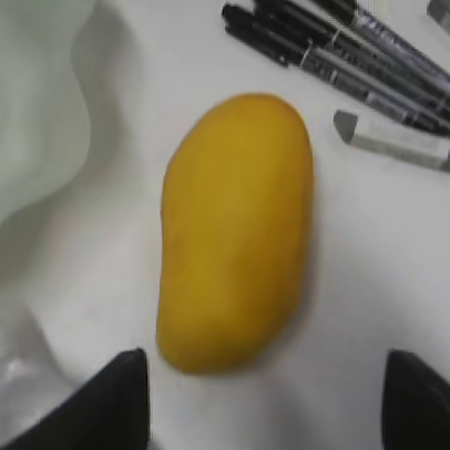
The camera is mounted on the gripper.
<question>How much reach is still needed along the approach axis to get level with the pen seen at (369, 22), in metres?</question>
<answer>0.197 metres</answer>
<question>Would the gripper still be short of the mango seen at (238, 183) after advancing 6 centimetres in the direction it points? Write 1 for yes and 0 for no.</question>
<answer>1</answer>
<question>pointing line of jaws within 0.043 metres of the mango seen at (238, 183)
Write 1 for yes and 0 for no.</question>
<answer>1</answer>
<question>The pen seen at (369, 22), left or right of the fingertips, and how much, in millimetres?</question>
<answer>54 millimetres right</answer>
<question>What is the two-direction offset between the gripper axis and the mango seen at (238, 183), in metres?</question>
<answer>0.009 metres left and 0.025 metres up</answer>
